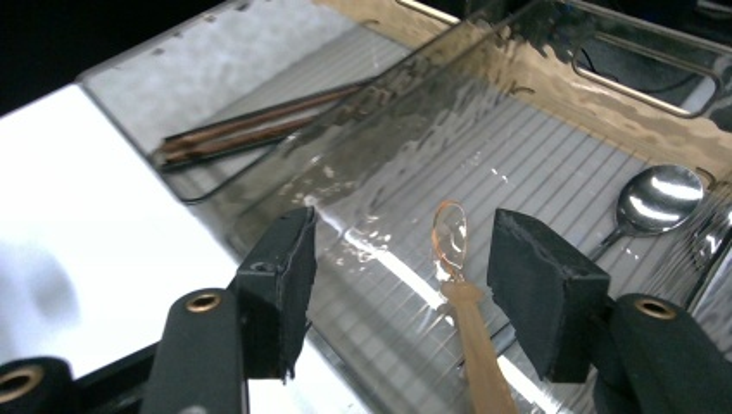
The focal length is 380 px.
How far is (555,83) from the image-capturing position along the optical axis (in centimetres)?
28.4

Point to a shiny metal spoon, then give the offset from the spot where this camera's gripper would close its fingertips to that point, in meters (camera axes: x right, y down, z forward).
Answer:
[651, 202], offset (0.157, -0.009, 0.104)

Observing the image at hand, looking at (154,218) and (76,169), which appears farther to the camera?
(76,169)

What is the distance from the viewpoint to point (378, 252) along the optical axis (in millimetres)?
235

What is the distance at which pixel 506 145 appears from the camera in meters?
0.28

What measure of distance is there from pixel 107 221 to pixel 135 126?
0.243ft

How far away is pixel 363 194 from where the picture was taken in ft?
0.83

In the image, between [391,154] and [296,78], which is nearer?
[391,154]

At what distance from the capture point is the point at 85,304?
0.23m

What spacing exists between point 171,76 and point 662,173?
33.7cm

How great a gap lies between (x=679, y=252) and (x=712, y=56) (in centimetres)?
11.2

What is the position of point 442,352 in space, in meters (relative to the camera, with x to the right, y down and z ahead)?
(0.040, 0.076, 0.196)

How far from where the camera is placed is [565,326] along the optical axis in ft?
0.24

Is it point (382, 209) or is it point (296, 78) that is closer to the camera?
point (382, 209)

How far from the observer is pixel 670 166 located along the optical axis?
21.8 cm

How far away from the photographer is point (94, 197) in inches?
11.25

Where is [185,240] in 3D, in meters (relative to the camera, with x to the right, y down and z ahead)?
(-0.122, 0.023, 0.254)

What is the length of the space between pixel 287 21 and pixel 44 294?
0.894 feet

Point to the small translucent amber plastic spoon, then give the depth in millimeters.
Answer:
(463, 318), 199 millimeters
